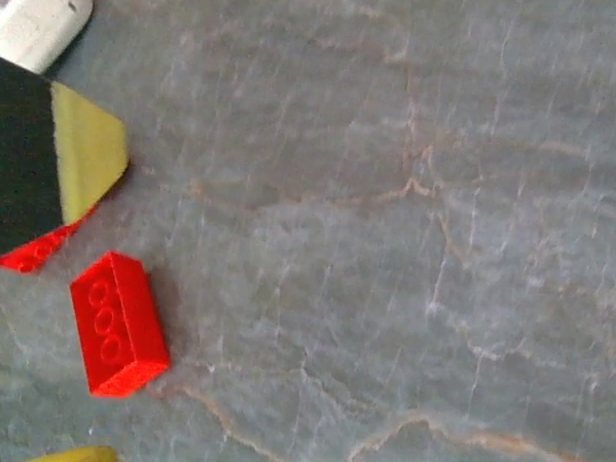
Input: Tell me how long the red lego at 115,324 is, end to end. (Unit: centimeters) Answer in JSON.
Output: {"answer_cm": 7.0}
Input: Does the red lego at 115,324 fit in 7.9 centimetres of space side to side? Answer in JSON.
Output: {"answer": true}
